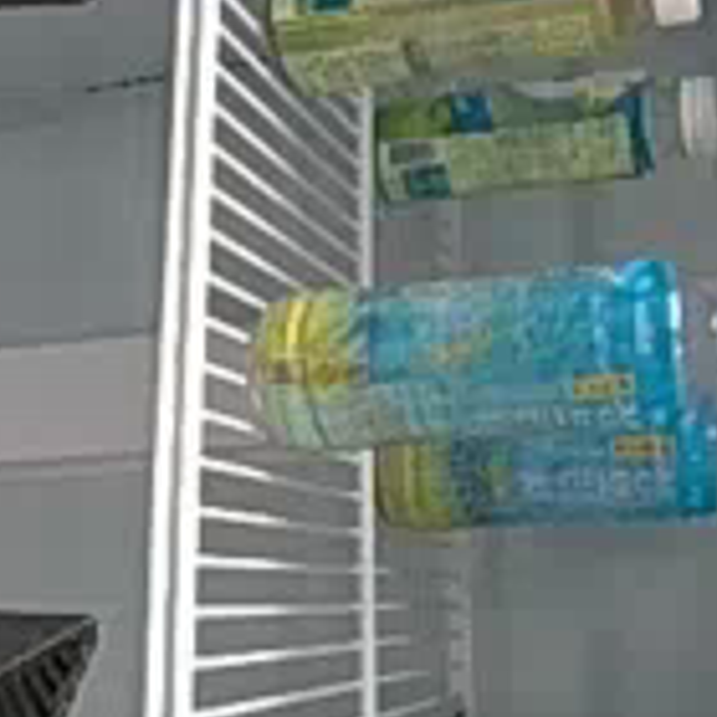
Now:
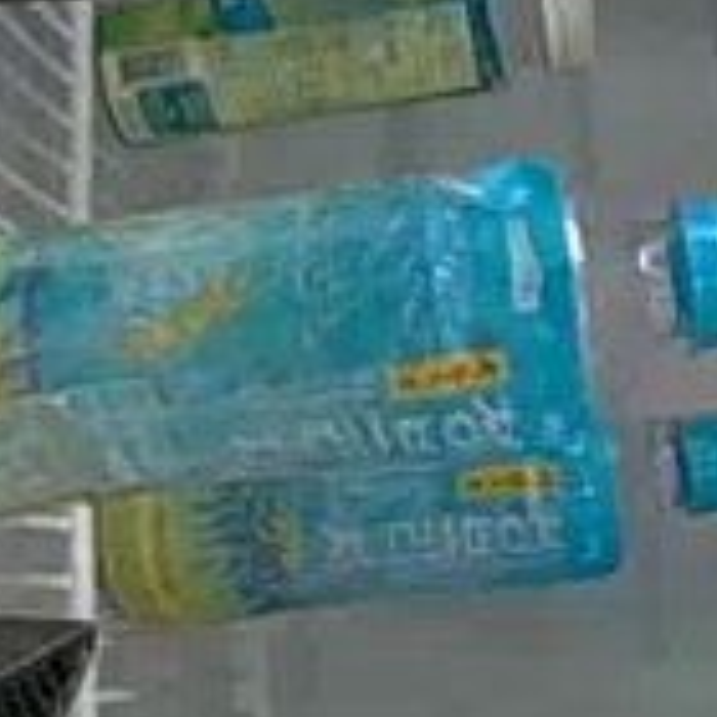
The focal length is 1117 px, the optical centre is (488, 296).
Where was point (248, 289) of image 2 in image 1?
[491, 334]
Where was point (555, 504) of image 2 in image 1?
[673, 464]
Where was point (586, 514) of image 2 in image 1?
[694, 472]
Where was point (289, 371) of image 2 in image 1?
[512, 380]
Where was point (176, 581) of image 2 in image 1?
[424, 500]
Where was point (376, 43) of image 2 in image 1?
[563, 142]
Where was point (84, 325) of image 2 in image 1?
[400, 348]
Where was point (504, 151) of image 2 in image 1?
[659, 192]
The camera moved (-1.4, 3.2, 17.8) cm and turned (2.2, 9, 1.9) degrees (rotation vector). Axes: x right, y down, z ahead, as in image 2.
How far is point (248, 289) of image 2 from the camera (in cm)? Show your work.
Same point in image 1: (491, 334)
Lens distortion: small
Without the rotation = (491, 334) rotated by (-2.2, -9, -1.9) degrees = (316, 381)
Shift in y = 381 - 289 = 92 px
Pixels from centre = 381 - 296 = 85 px
Depth = (focal length × move down - pixels from centre × move ahead) / shift = (1117 × 3.2 - 85 × 17.8) / 92 = (3574.4 - 1513) / 92 = 2061.4 / 92 = 22.4 cm
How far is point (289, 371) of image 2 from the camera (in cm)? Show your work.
Same point in image 1: (512, 380)
Lens distortion: small
Without the rotation = (512, 380) rotated by (-2.2, -9, -1.9) degrees = (339, 426)
Shift in y = 426 - 371 = 55 px
Pixels from centre = 426 - 296 = 130 px
Depth = (focal length × move down - pixels from centre × move ahead) / shift = (1117 × 3.2 - 130 × 17.8) / 55 = (3574.4 - 2314) / 55 = 1260.4 / 55 = 22.9 cm
